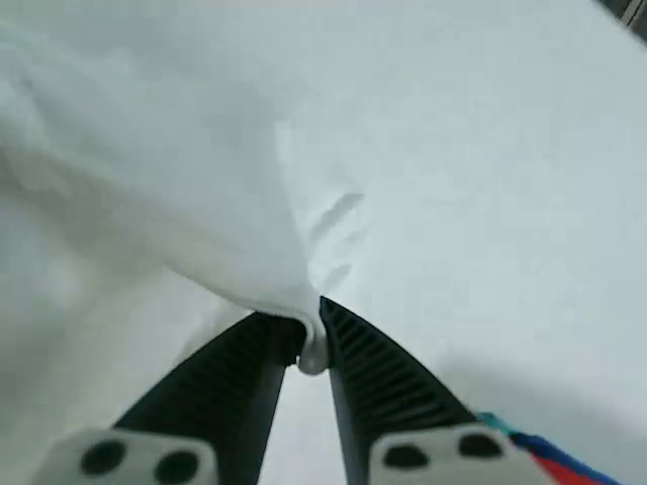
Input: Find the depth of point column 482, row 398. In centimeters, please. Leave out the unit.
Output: 19
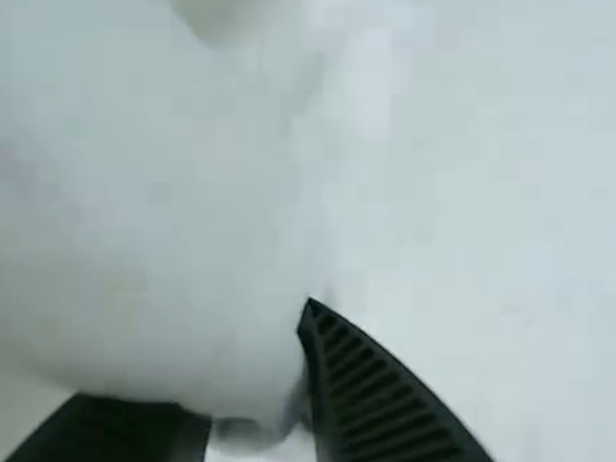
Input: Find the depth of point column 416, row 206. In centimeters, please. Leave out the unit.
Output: 14
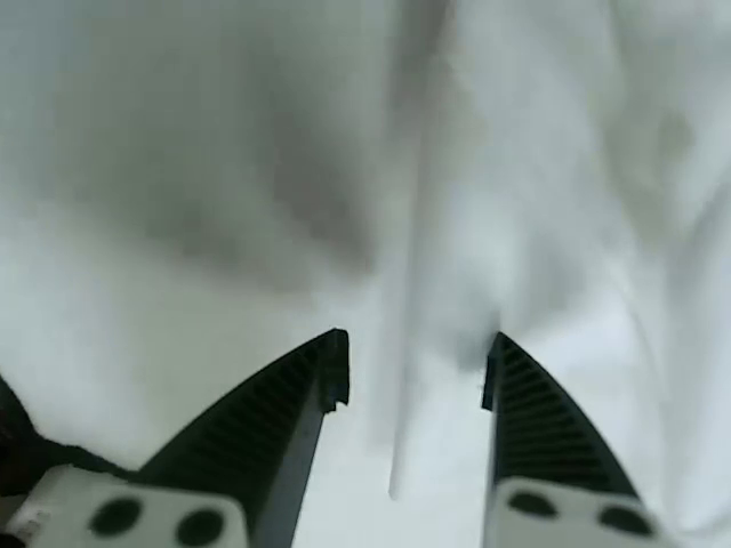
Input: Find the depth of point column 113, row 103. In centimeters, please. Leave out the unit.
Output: 11
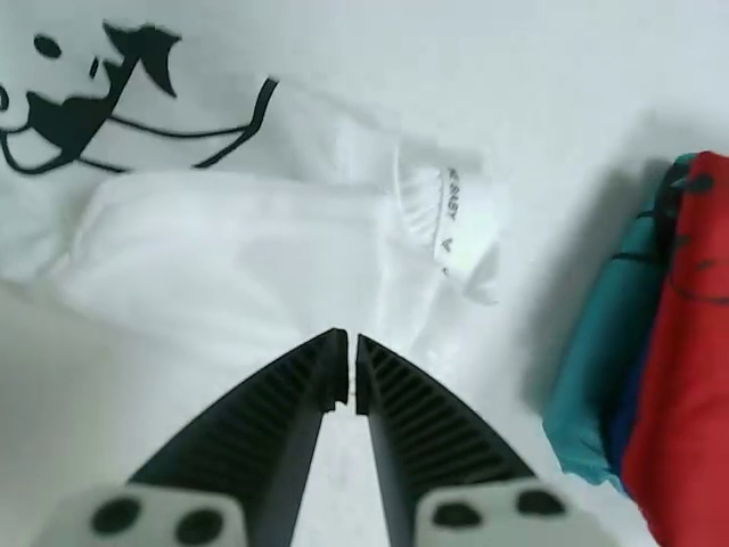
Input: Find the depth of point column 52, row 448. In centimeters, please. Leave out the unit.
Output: 21
